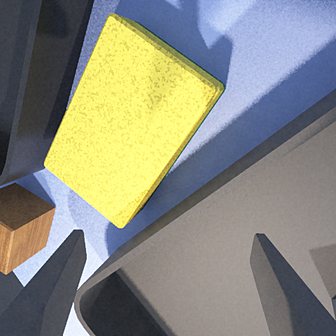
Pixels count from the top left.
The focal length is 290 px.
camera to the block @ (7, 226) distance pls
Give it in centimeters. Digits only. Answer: 22.0
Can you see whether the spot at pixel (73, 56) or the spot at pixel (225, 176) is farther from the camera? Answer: spot at pixel (73, 56)
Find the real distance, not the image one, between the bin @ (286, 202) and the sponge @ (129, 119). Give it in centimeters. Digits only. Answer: 11.0
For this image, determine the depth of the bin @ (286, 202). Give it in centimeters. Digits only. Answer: 18.4
